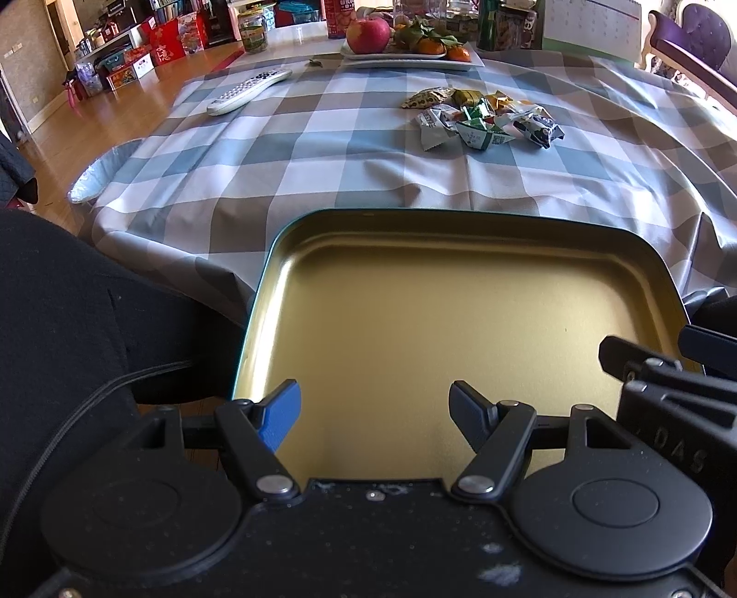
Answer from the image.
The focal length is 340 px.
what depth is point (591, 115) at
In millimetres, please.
~430 mm
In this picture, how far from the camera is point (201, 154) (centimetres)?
~39.4 cm
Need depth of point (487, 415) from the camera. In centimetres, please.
~10.1 cm
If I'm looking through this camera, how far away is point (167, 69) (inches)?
~75.9 in
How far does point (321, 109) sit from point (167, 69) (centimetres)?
~276.3 cm
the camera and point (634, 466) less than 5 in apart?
yes
